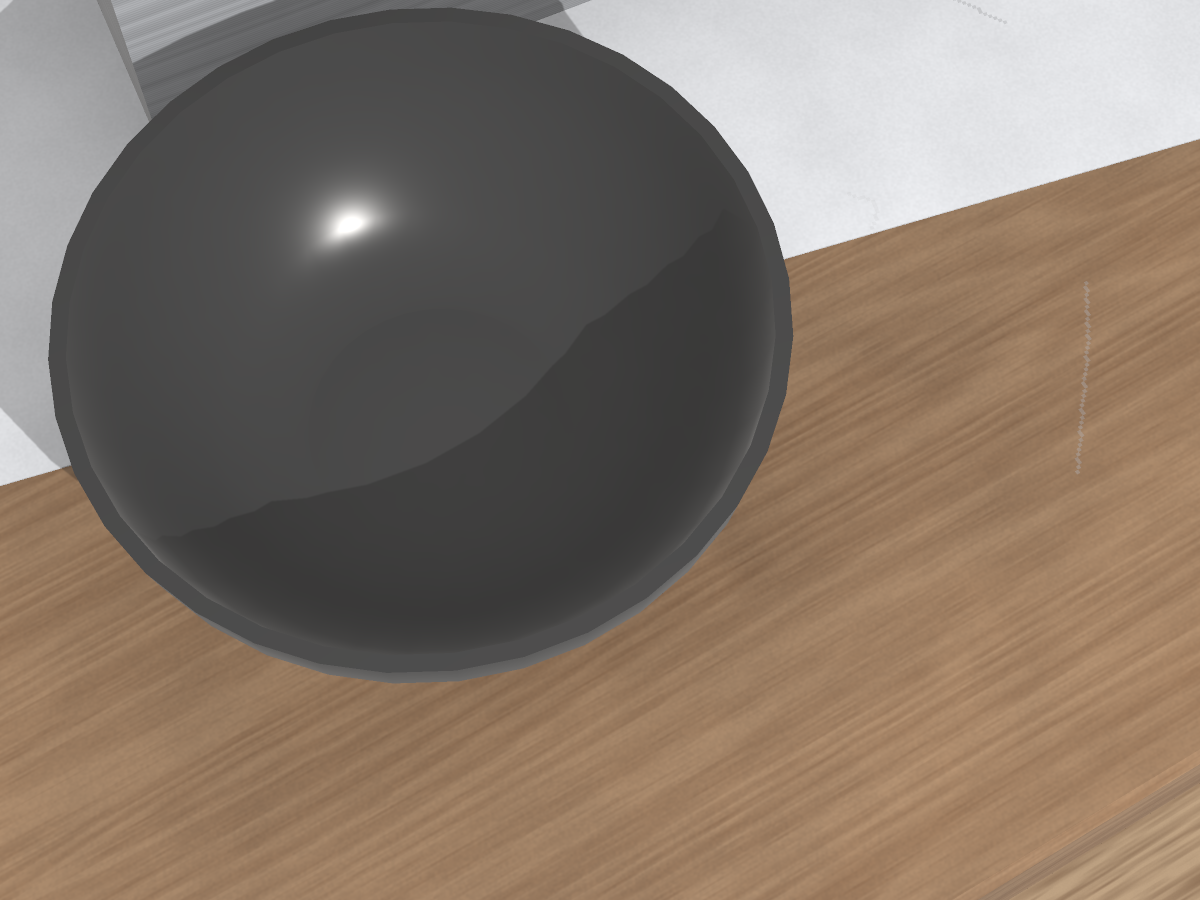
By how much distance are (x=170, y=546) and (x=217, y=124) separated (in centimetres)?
7.9

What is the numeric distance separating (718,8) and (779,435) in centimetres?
9.7

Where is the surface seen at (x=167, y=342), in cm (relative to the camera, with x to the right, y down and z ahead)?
(-7.9, -2.0, 42.5)

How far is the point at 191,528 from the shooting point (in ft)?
1.345

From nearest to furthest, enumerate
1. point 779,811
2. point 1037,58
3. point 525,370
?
point 779,811, point 525,370, point 1037,58

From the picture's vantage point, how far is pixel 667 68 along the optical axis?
471mm

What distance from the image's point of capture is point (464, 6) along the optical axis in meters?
0.461

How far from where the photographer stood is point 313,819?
1.342 ft

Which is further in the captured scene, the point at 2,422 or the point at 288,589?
the point at 2,422

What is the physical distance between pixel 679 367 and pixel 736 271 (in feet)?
0.077

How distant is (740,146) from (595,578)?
0.339 feet

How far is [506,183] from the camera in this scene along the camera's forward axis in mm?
442

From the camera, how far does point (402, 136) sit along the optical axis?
0.439 meters

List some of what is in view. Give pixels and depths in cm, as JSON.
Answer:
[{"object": "bowl", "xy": [421, 344], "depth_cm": 44.2}]

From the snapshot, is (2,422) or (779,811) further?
(2,422)

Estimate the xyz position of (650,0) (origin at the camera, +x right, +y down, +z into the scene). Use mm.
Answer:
(10, -93, 478)

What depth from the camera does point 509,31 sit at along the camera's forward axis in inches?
16.50

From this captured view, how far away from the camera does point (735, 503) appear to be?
381mm
